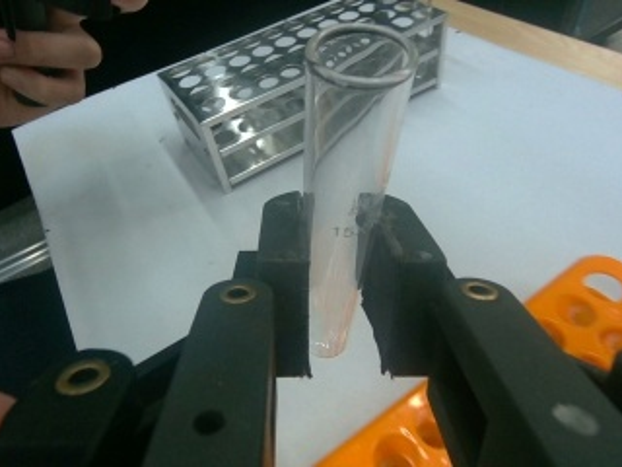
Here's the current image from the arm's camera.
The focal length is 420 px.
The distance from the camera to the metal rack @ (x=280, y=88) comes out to thirteen inches.
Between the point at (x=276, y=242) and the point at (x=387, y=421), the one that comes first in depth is the point at (x=276, y=242).
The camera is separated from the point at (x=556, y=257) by eleven inches.
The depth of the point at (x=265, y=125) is thirteen inches.
